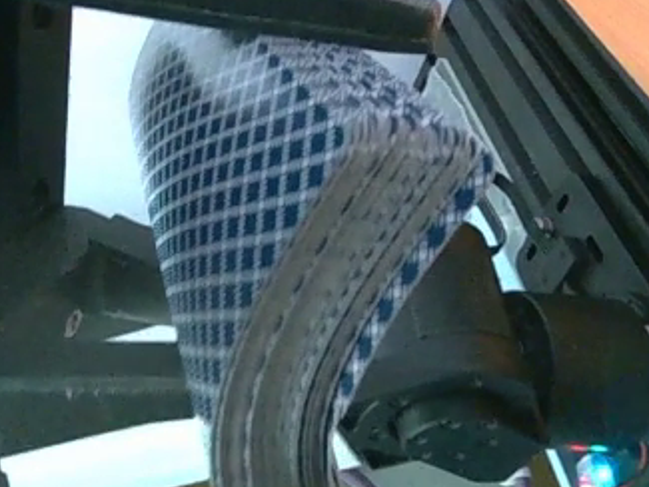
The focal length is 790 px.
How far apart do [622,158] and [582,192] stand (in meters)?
0.027

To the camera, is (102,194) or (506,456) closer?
(506,456)

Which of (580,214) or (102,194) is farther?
(102,194)

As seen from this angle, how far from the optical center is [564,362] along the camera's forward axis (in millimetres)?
299

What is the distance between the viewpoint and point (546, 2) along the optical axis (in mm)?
466

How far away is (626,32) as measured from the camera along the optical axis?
0.360 m

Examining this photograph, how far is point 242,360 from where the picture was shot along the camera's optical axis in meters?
0.077

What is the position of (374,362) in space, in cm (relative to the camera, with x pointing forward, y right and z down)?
(26.7, 1.7, 3.9)

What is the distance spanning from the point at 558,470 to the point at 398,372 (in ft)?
0.563

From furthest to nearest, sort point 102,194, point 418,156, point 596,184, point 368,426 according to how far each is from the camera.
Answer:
point 102,194, point 596,184, point 368,426, point 418,156

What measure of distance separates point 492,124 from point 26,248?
1.203 feet

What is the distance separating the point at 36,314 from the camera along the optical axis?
0.469ft

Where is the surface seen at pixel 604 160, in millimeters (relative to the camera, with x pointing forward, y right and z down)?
(380, 137, -41)

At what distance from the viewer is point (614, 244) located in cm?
35.5

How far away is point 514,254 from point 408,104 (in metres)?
0.369

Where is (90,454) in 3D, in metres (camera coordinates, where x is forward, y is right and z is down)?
(0.291, -0.084, 0.075)

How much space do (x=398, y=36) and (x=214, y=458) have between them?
2.26 inches

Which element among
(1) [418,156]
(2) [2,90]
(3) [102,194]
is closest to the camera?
(1) [418,156]

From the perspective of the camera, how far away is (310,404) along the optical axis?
0.080 m

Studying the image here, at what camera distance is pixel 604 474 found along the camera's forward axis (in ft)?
1.152

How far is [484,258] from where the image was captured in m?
0.292

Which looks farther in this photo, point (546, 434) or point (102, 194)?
point (102, 194)
